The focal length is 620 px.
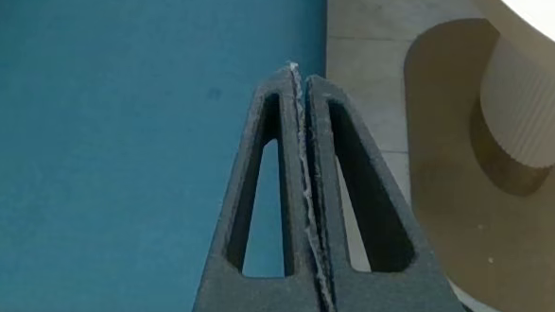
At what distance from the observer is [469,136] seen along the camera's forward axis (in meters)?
1.23

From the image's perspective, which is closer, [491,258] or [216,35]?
[216,35]

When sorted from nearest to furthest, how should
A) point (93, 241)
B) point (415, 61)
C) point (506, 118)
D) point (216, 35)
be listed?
1. point (93, 241)
2. point (216, 35)
3. point (506, 118)
4. point (415, 61)

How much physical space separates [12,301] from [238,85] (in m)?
0.34

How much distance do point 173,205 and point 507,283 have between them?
65.1 centimetres

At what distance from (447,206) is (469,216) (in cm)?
4.0

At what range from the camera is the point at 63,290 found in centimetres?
59.3

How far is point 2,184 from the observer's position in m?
0.65

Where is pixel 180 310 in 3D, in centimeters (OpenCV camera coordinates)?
(-9.3, 14.5, 59.1)

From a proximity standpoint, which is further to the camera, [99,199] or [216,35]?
[216,35]

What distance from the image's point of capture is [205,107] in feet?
2.36

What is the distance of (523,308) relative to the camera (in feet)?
3.37

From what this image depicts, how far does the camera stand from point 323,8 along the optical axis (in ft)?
2.87

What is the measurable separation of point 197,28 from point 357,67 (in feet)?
2.04

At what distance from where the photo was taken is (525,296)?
103.8 centimetres

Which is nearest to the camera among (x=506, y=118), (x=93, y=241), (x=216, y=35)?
(x=93, y=241)

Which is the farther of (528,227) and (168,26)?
(528,227)

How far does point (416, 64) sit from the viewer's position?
1.34m

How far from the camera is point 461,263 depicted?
1069 mm

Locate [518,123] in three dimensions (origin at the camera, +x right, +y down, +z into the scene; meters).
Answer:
(0.380, -0.054, 1.001)

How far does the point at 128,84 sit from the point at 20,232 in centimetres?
21.9

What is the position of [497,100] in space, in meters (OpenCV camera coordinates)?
(0.362, -0.093, 1.038)

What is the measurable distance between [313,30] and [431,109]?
51.6 cm
